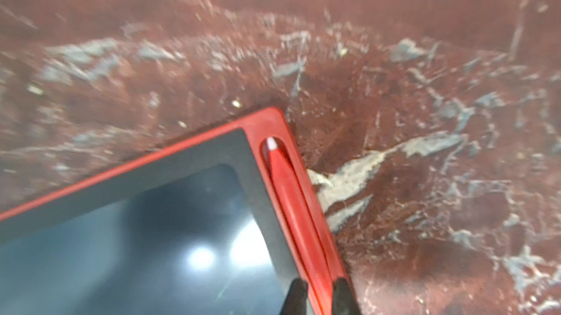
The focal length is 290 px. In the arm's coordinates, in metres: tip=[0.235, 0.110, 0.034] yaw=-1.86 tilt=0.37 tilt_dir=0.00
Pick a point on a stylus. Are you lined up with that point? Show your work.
Stylus: pixel (290, 203)
Where the gripper would land: (323, 264)
Gap right in the image ≈ -0.012 m
Gap up in the image ≈ 0.023 m
Image right, in the arm's axes = (cos(yaw), sin(yaw)) = (cos(-1.86), sin(-1.86)) = (-0.285, -0.958)
Image up, in the arm's axes = (-sin(yaw), cos(yaw)) = (0.958, -0.285)
Move = gap right * image right + gap up * image up = -0.012 * (-0.285, -0.958) + 0.023 * (0.958, -0.285) = (0.025, 0.005) m
Goal = tip + move = (0.235, 0.110) + (0.025, 0.005) = (0.260, 0.115) m
Distance to move = sqrt(0.025^2 + 0.005^2) = 0.025 m
Lined up (within 0.02 m)? 0.025 >= 0.02, so no
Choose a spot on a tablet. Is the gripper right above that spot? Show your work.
Tablet: pixel (111, 266)
Where the gripper would land: (323, 264)
Gap right in the image ≈ -0.089 m
Gap up in the image ≈ -0.008 m
Image right, in the arm's axes = (cos(yaw), sin(yaw)) = (cos(-1.86), sin(-1.86)) = (-0.285, -0.958)
Image up, in the arm's axes = (-sin(yaw), cos(yaw)) = (0.958, -0.285)
Move = gap right * image right + gap up * image up = -0.089 * (-0.285, -0.958) + (-0.008) * (0.958, -0.285) = (0.018, 0.088) m
Goal = tip + move = (0.235, 0.110) + (0.018, 0.088) = (0.253, 0.198) m
Distance to move = sqrt(0.018^2 + 0.088^2) = 0.090 m
Lined up (within 0.02 m)? 0.090 >= 0.02, so no
